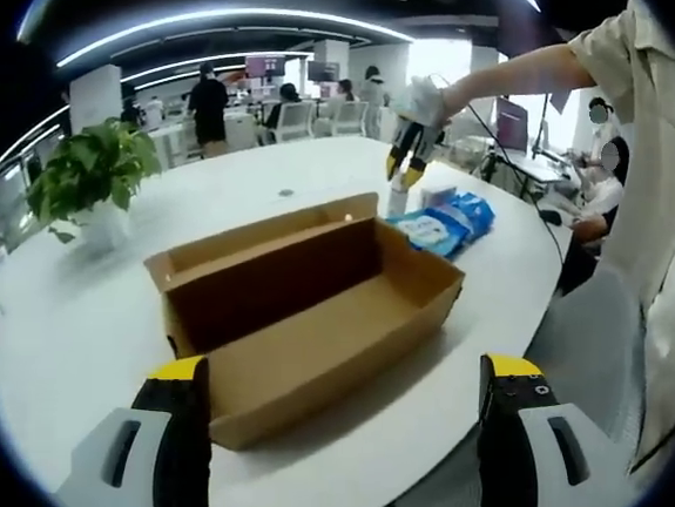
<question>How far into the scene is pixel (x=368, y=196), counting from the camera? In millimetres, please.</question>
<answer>365 mm.</answer>
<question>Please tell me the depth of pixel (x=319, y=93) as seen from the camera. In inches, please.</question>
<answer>129.6 in.</answer>
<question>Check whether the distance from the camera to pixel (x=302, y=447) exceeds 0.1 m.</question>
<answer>Yes.</answer>
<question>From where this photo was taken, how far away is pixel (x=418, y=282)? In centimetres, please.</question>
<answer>31.3 cm.</answer>
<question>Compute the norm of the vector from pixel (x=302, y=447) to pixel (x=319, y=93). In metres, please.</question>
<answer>4.116 m.</answer>
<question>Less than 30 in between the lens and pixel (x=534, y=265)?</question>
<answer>Yes.</answer>
